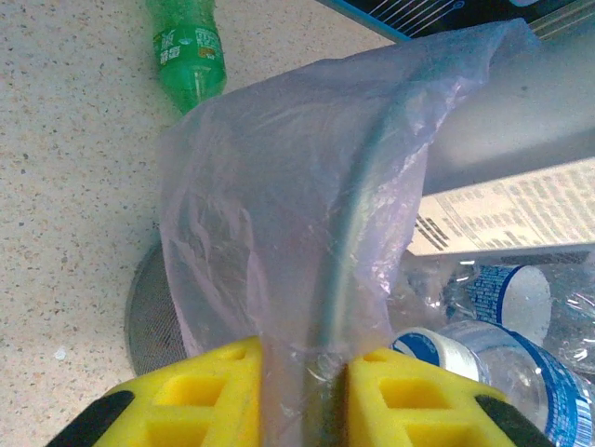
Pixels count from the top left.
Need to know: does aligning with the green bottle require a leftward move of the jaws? Yes.
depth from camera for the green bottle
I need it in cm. 30.6
